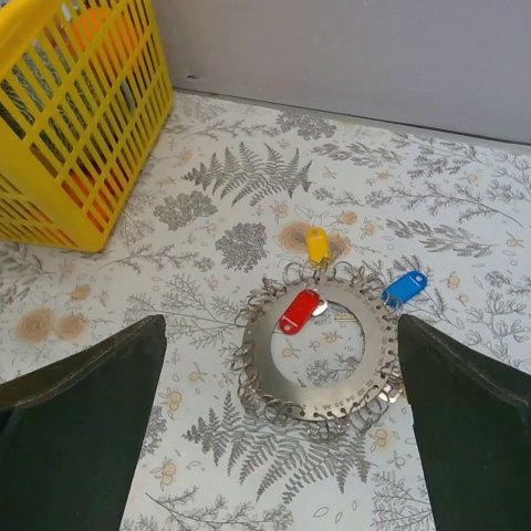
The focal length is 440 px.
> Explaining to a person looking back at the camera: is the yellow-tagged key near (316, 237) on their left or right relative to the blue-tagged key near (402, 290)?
right
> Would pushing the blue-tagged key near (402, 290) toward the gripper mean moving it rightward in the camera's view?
no
